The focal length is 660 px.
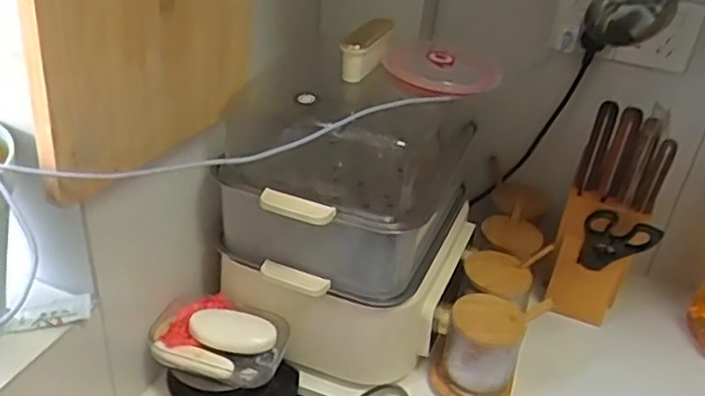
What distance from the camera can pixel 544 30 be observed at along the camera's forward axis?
1.084 meters

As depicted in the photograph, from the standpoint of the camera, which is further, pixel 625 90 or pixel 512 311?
pixel 625 90

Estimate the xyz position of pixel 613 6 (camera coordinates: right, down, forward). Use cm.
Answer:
(28.5, -20.9, 72.5)

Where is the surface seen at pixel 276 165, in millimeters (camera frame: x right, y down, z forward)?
(-78, -34, 676)

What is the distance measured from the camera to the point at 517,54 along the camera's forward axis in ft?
3.771

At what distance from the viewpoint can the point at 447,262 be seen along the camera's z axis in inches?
32.09

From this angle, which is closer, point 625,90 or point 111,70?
point 111,70

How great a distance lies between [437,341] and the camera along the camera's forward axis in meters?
0.761

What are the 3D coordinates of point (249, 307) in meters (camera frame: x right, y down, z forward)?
(-0.115, 0.123, 0.732)

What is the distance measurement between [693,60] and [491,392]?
0.484 metres

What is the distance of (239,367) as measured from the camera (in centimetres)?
68.2

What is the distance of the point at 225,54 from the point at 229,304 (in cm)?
27.5

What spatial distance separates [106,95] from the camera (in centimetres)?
50.4

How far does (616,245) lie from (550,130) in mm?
209

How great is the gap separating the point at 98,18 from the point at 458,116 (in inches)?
18.84

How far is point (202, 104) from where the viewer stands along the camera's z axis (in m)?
0.645

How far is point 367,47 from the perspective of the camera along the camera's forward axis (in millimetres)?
680

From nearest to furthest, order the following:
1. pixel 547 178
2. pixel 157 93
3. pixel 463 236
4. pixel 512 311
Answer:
1. pixel 157 93
2. pixel 512 311
3. pixel 463 236
4. pixel 547 178

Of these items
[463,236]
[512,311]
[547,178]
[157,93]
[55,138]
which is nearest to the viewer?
[55,138]

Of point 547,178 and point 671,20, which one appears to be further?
point 547,178

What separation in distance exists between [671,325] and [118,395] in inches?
28.62

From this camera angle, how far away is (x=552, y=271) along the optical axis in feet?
2.965

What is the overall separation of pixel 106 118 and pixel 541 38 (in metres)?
0.810
